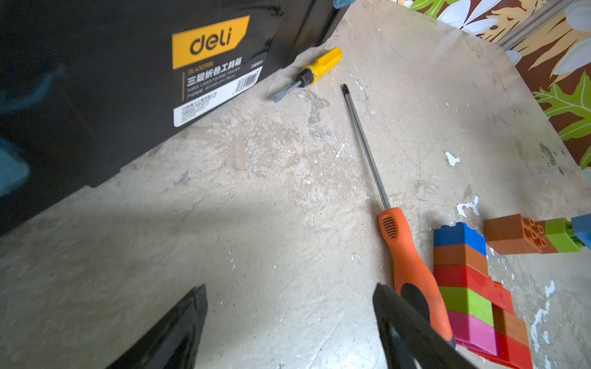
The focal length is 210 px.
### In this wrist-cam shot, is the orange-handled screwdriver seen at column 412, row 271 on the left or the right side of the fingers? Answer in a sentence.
It's right for the orange-handled screwdriver seen at column 412, row 271.

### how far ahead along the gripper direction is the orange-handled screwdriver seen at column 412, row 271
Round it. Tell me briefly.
2 inches more.

